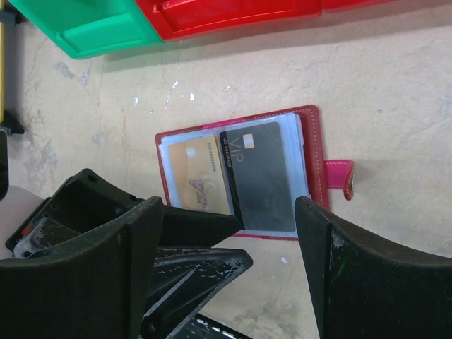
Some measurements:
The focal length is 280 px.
The left/right gap between the gripper fingers and the black card at (253, 151) measures 0.02 meters right.
The off-center distance of the gold card at (195, 158) from the gripper centerline is 0.03 meters left.
